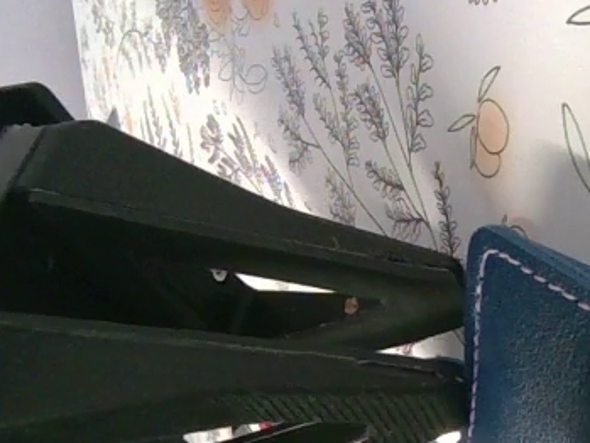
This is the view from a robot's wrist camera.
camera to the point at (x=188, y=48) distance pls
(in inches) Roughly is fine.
~12 in

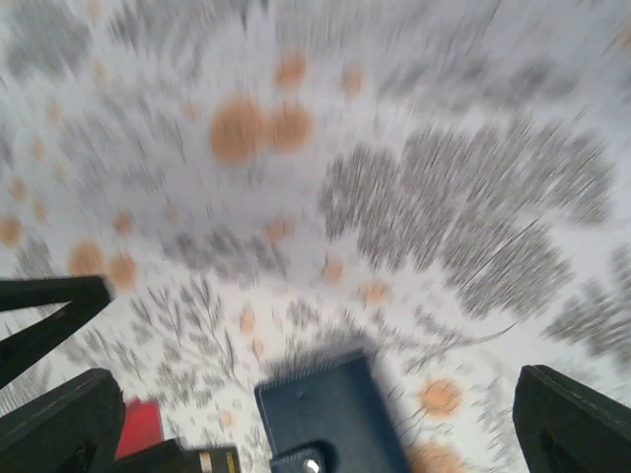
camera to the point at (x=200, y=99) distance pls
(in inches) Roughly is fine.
~12 in

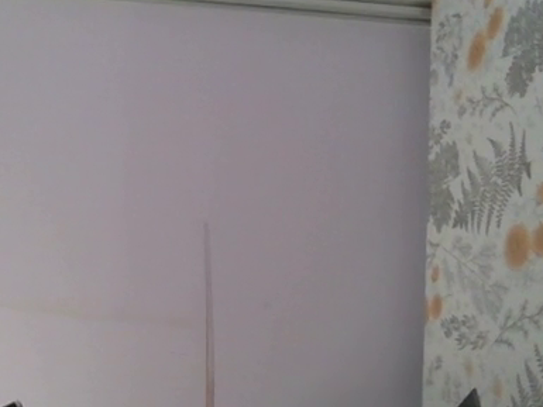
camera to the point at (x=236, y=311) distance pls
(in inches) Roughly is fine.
~30 in

